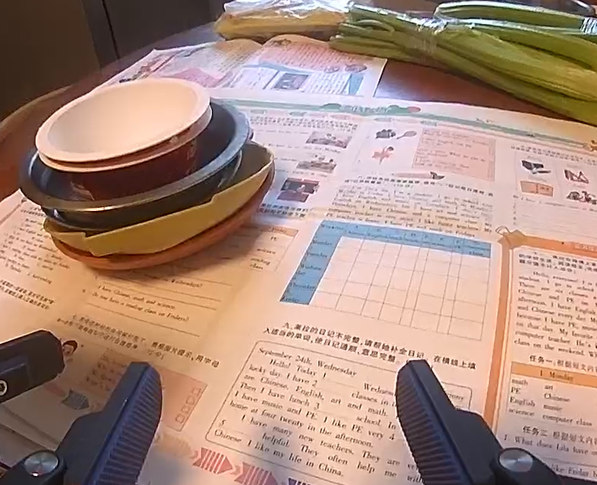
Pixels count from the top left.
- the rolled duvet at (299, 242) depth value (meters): Can't see any rolled duvet
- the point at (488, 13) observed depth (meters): 0.531
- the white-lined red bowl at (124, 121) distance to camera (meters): 0.295
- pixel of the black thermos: Not visible
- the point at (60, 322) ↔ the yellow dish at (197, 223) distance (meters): 0.106
